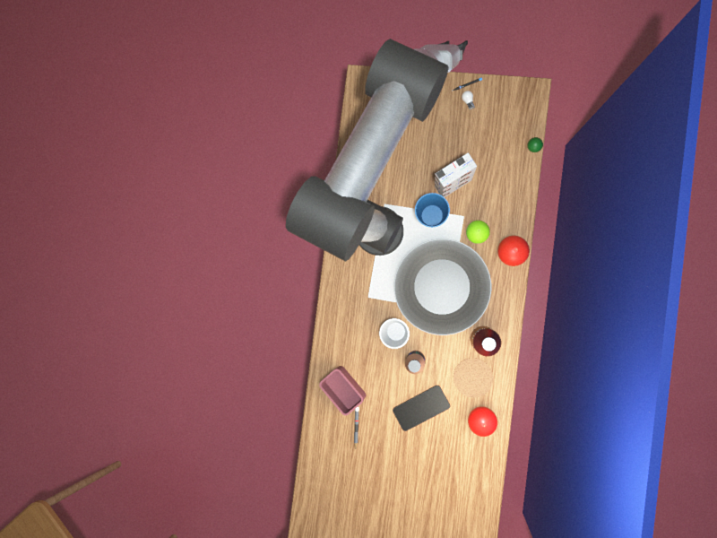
From the viewpoint of this photo, the cup seen at column 432, row 210 is 1.45 metres away.
Going straight from the phone seen at column 421, row 408 to the cup seen at column 432, row 210 covers 0.53 metres.
From the camera's viewpoint, the farther of the phone seen at column 421, row 408 and the surface at column 553, row 404 is the surface at column 553, row 404.
